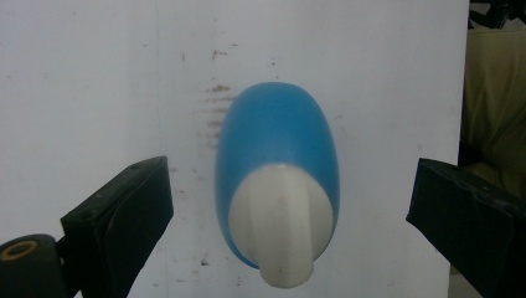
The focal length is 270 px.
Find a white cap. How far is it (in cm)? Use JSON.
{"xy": [282, 231], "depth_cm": 7.7}
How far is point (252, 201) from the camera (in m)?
0.084
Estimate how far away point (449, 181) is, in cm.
7.7
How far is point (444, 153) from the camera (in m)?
0.269
